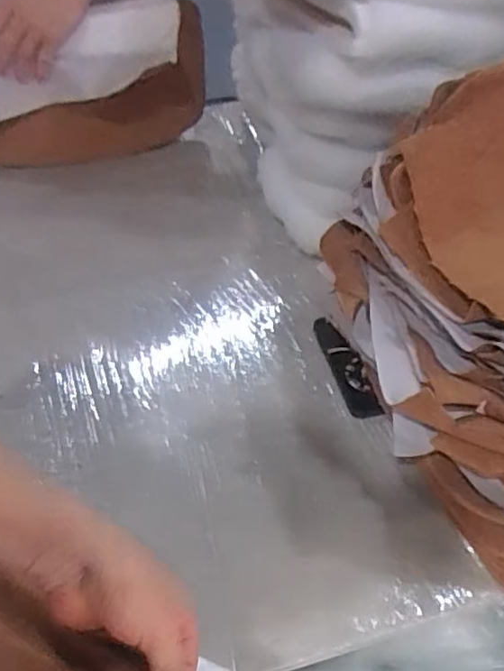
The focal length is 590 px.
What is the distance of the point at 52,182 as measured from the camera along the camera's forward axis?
1.054 meters

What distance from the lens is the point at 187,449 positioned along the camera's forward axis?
2.248 feet

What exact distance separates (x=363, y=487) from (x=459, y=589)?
0.144 m

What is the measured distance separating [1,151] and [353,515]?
82.6cm

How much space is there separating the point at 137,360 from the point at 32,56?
0.500 metres

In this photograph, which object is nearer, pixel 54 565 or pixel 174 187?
pixel 54 565

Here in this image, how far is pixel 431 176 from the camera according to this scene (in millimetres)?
608

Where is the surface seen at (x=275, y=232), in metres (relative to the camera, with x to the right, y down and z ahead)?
(0.034, -0.147, 0.942)

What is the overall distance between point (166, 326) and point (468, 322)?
0.423 metres

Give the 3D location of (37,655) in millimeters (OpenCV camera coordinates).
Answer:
(-150, 223, 375)

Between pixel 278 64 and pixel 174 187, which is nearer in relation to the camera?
pixel 278 64

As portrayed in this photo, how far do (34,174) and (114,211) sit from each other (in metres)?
0.163

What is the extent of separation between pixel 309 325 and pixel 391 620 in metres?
0.396

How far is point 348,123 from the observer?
0.778 metres

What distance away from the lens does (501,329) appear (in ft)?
1.688

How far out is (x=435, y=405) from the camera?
509 millimetres

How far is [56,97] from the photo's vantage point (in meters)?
0.985

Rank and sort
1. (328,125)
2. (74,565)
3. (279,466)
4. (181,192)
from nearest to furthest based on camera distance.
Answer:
(74,565), (279,466), (328,125), (181,192)

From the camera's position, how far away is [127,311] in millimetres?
850

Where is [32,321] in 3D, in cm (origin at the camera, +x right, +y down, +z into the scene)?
(-30.7, -1.4, 82.8)

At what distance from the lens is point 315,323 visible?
0.807 m

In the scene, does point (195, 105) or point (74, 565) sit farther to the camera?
point (195, 105)

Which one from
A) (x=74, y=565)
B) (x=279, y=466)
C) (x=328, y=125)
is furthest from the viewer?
(x=328, y=125)
